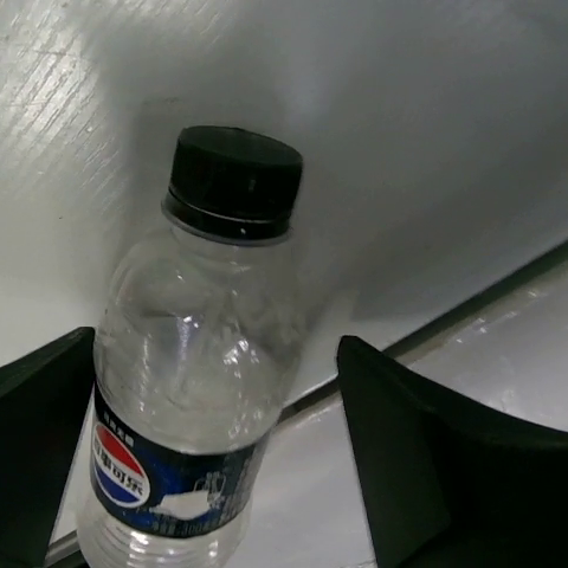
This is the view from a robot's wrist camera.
Where does the blue label at (165, 491) sit, left or right, with respect to the gripper? Format: JSON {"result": "left"}
